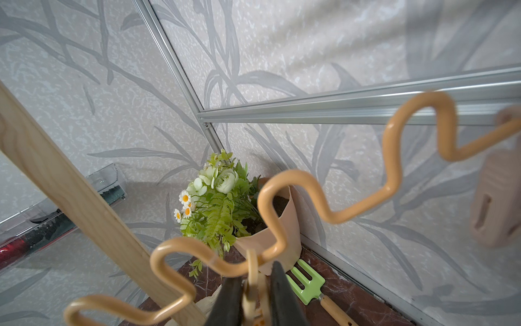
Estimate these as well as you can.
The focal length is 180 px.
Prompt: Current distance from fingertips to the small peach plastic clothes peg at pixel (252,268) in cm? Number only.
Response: 1.8

